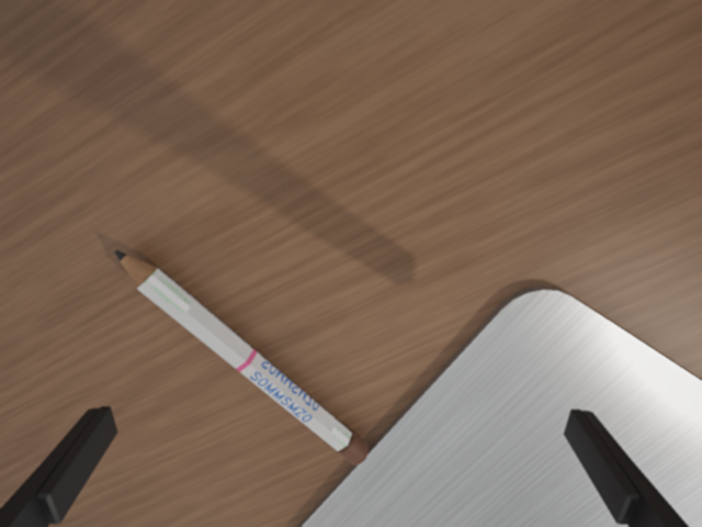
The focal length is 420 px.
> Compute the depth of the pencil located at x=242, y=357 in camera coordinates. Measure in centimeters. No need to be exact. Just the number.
11
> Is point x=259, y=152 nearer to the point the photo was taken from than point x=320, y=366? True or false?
true
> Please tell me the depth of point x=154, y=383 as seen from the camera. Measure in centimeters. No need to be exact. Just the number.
12
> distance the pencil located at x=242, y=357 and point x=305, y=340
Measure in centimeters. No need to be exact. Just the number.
2
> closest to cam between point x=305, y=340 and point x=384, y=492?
point x=305, y=340
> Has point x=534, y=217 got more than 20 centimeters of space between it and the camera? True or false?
false
